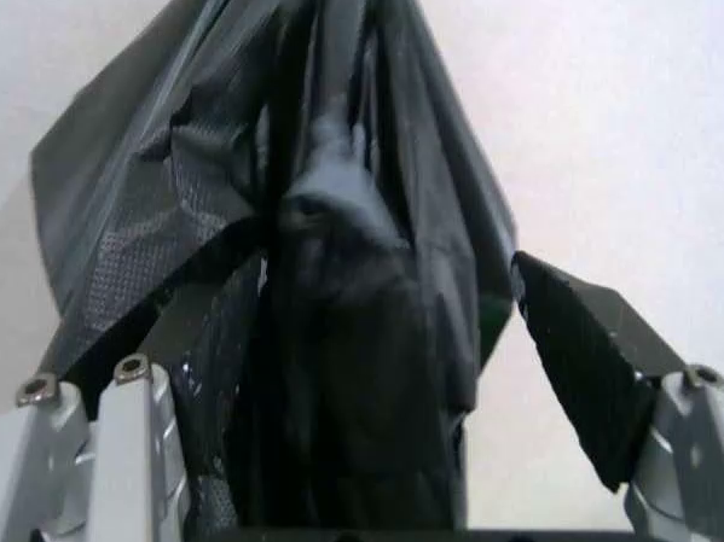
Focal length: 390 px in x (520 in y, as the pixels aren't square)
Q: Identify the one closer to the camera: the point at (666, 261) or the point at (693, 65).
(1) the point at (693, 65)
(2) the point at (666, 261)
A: 1
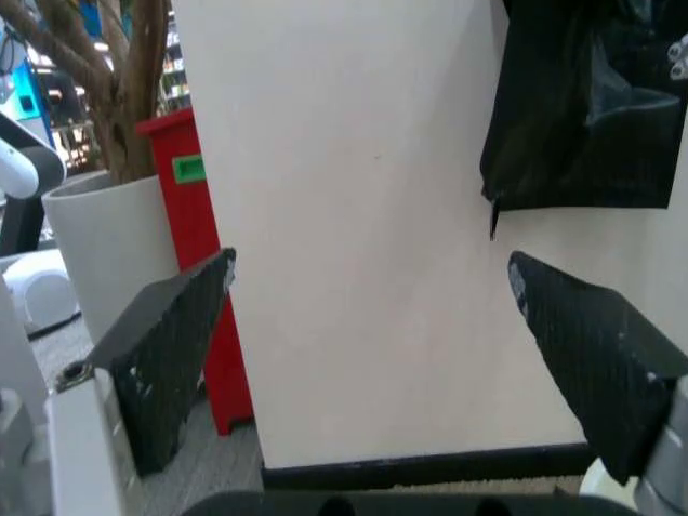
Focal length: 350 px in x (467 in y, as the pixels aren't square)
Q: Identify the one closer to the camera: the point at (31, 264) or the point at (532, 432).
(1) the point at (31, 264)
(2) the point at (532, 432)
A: 2
